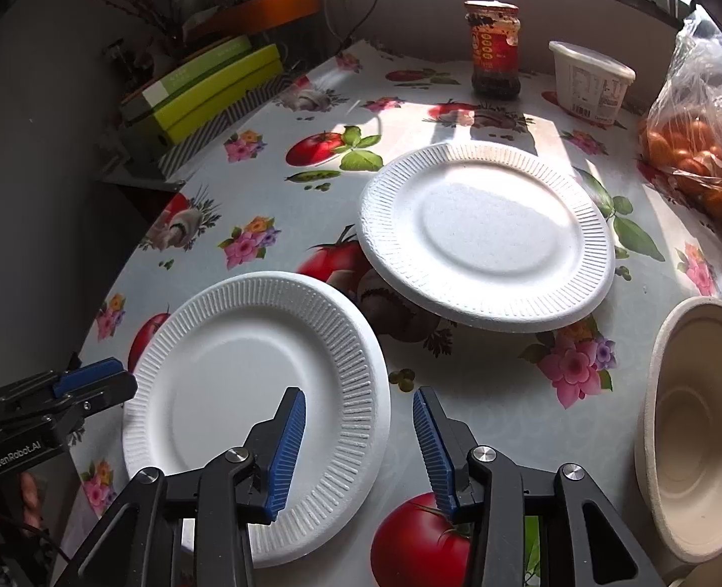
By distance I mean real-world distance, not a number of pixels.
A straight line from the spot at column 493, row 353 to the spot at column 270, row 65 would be 610 millimeters long.
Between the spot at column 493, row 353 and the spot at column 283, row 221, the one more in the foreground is the spot at column 493, row 353.
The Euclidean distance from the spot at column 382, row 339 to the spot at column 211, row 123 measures 477 millimeters.
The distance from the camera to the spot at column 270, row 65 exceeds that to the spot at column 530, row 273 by 287 millimeters.
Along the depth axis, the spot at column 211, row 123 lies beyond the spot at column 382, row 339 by 247 millimeters.
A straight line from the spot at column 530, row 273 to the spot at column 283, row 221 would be 190 millimeters long.
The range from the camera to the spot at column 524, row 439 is 121 millimeters.
